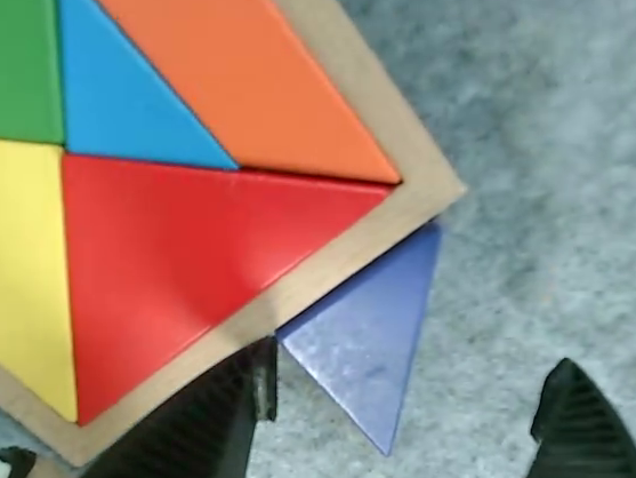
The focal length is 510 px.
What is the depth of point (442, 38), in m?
0.107
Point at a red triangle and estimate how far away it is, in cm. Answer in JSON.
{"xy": [185, 262], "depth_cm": 11.2}
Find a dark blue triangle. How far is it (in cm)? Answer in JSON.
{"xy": [373, 325], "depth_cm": 12.1}
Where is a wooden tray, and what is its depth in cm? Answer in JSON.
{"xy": [413, 218], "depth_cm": 11.1}
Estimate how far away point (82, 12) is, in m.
0.094
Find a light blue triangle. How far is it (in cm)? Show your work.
Position in the image: (121, 103)
Edge pixels: (65, 146), (154, 69)
Span in pixels = sqrt((154 - 65)**2 + (146 - 69)**2) = 118 px
Physical span ~ 2.4 cm
Distance from the camera = focal length * physical span / span in pixels = 510 * 2.4 / 118 = 10.4 cm
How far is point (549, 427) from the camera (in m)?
0.092
